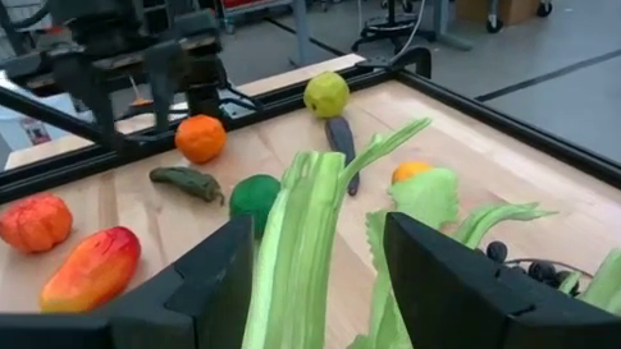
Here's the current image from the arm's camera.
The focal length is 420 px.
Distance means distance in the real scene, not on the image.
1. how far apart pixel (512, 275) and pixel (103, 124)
~0.350m
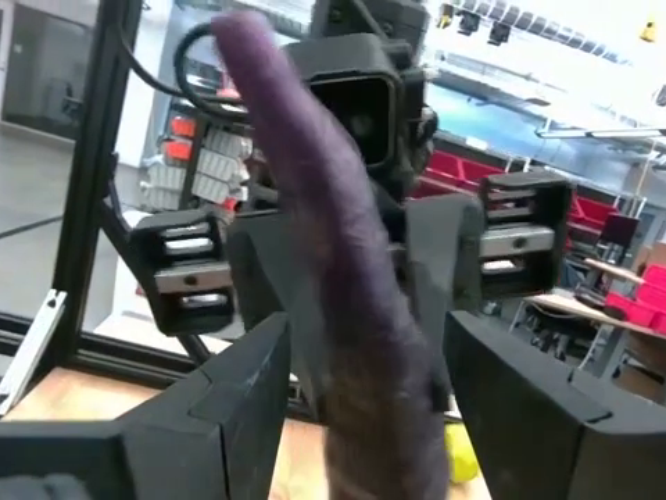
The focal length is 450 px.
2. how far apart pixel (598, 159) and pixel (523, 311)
~2.524m
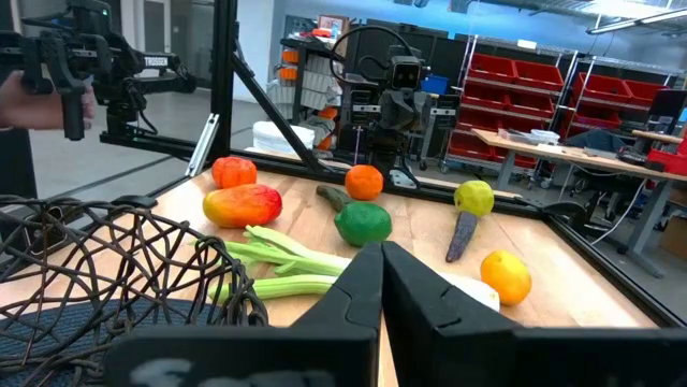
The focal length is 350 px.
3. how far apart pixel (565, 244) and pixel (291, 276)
~0.514m
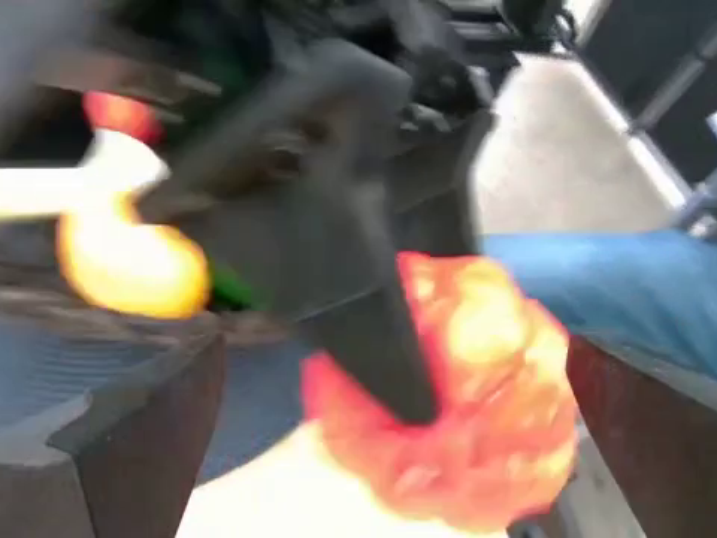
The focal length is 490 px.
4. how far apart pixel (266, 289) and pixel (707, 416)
~0.084m
